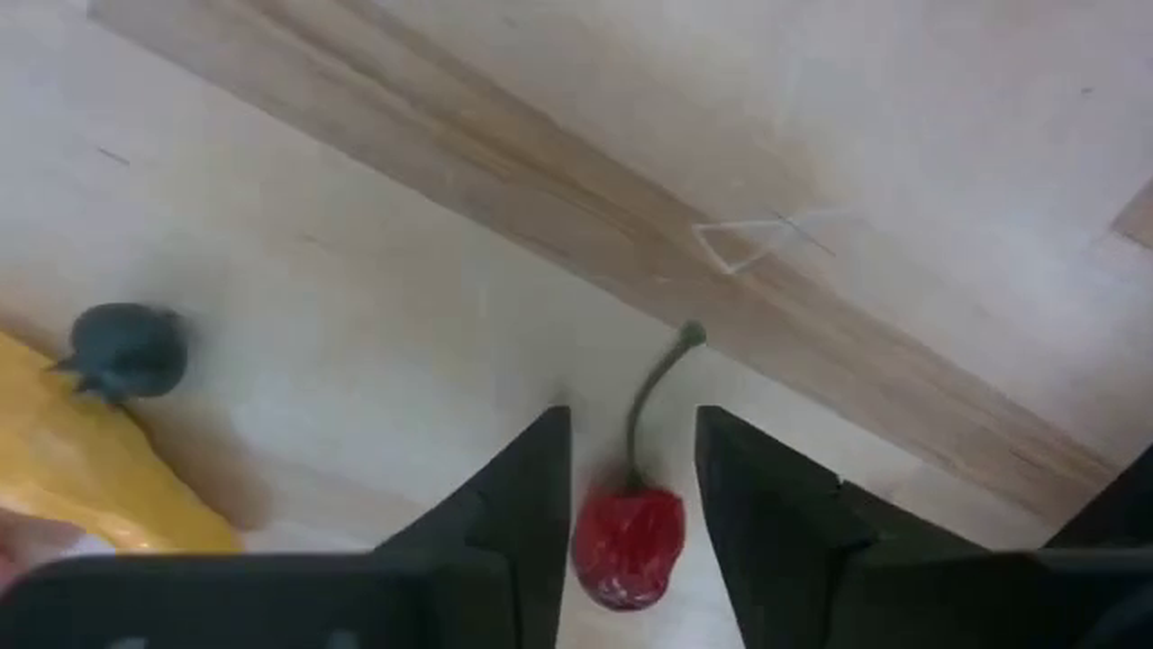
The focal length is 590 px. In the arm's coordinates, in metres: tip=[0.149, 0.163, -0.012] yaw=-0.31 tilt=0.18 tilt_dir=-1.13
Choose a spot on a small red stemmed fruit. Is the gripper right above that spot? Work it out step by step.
Small red stemmed fruit: pixel (629, 538)
Spot straight below the gripper: (631, 417)
Gap right in the picture ≈ -0.003 m
Gap up in the picture ≈ -0.018 m
Picture right, in the arm's axes = (cos(yaw), sin(yaw)) = (cos(-0.31), sin(-0.31)) = (0.952, -0.305)
Picture up, in the arm's axes = (-sin(yaw), cos(yaw)) = (0.305, 0.952)
Move = gap right * picture right + gap up * picture up = -0.003 * (0.952, -0.305) + (-0.018) * (0.305, 0.952) = (-0.008, -0.016) m
New position = tip + move = (0.149, 0.163) + (-0.008, -0.016) = (0.141, 0.147) m
Distance to move = sqrt((-0.008)^2 + (-0.016)^2) = 0.018 m
Lined up (within 0.02 m)? 0.018 < 0.02, so yes
